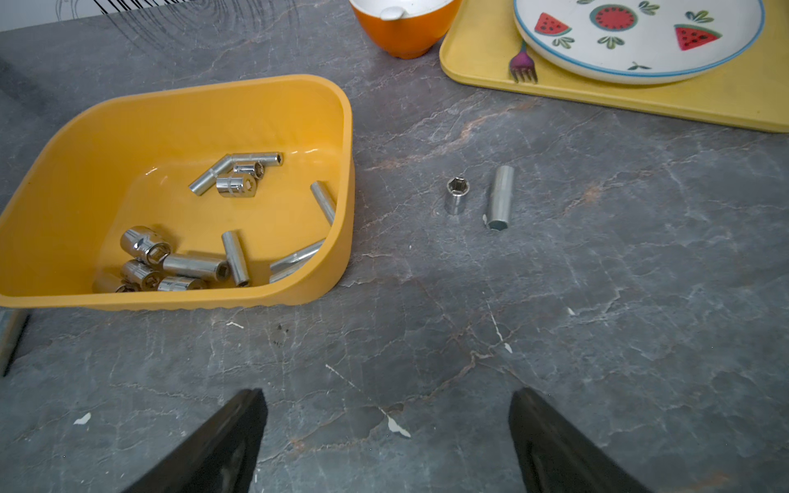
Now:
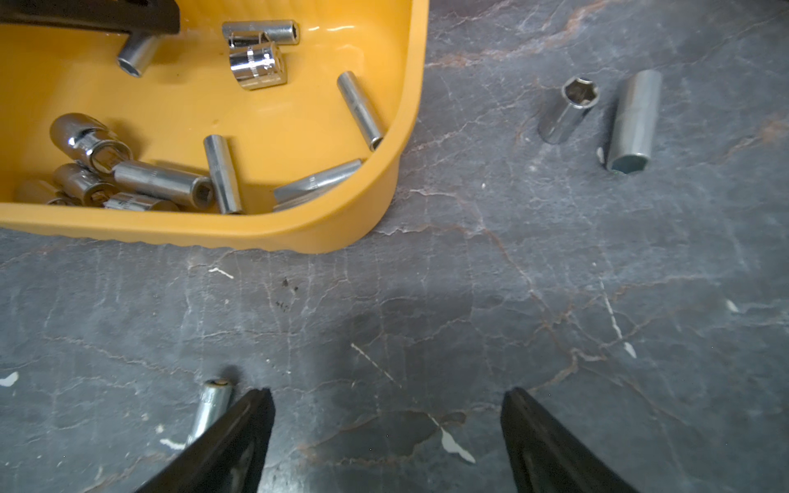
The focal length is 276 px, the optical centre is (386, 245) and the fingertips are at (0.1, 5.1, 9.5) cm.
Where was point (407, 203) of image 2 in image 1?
[360, 264]
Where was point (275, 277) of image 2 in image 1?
[272, 324]
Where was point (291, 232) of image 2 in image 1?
[283, 292]
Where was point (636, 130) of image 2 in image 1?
[499, 204]
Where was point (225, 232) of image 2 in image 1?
[239, 297]
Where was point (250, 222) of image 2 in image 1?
[256, 291]
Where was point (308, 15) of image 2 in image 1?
[290, 144]
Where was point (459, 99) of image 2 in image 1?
[392, 190]
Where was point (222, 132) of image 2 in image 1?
[233, 227]
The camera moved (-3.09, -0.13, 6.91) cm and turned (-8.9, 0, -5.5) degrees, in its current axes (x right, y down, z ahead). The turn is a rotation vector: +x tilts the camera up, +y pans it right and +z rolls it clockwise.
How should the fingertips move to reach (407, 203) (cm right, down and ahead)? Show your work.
In image 1: (360, 264)
Lens distortion: small
With the camera's turn undone = (360, 264) rotated by (8.9, 0, 5.5) degrees = (360, 219)
Parallax in x = 360 - 407 = -47 px
Pixels from centre = 360 - 386 = -26 px
Depth = (focal length · move right - pixels from centre · move ahead) / parallax = (276 · (-3.09) - (-26) · 6.91) / (-47) = (-852.84 - (-179.66)) / (-47) = -673.18 / (-47) = 14.3 cm
Right of the camera ≈ 1.1 cm
Down from the camera ≈ -2.0 cm
Offset = (right, down, depth) - fingertips = (1.1, -2.0, 14.3) - (0.1, 5.1, 9.5) = (1.0, -7.1, 4.8) cm
Would the fingertips close on that exact spot? no
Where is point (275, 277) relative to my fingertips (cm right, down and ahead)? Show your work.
In image 1: (272, 324)
Lens distortion: small
With the camera's turn undone = (272, 324) rotated by (8.9, 0, 5.5) degrees = (270, 268)
Parallax in y = 268 - 277 = -9 px, too small to triangulate
Depth ≈ 14.2 cm
Right of the camera = (x - centre x) · depth / focal length = (275 - 386) · 14.2 / 276 = -5.7 cm
Down from the camera = (y - centre y) · depth / focal length = (277 - 245) · 14.2 / 276 = 1.6 cm
Offset = (right, down, depth) - fingertips = (-5.7, 1.6, 14.2) - (0.1, 5.1, 9.5) = (-5.8, -3.5, 4.7) cm
Would the fingertips close on that exact spot? no
